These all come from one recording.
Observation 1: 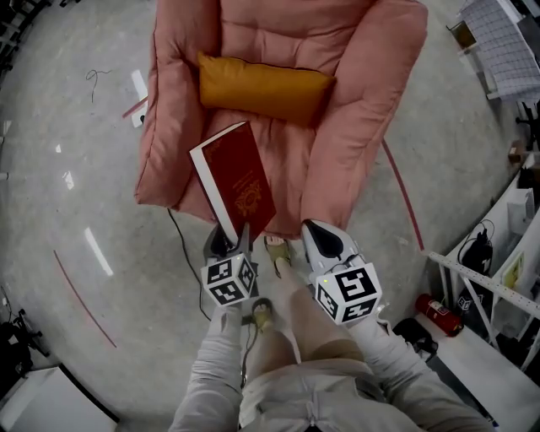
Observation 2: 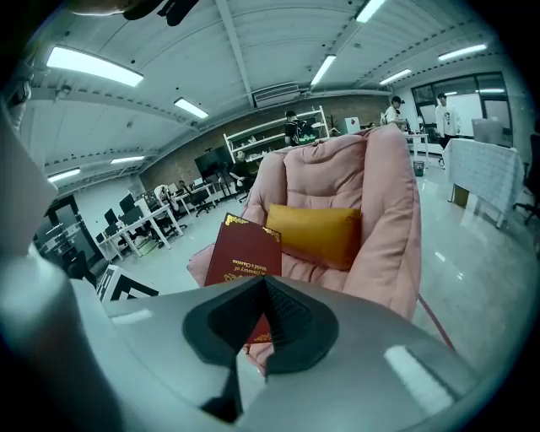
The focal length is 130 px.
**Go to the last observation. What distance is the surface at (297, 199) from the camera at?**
0.6 m

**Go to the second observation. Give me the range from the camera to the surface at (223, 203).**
4.1 m

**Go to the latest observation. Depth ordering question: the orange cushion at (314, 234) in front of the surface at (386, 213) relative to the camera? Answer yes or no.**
no

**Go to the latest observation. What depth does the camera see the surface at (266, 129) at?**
3.5 m

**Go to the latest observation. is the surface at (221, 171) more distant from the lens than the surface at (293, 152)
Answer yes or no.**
yes

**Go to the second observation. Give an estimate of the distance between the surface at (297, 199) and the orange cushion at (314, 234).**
0.2 m

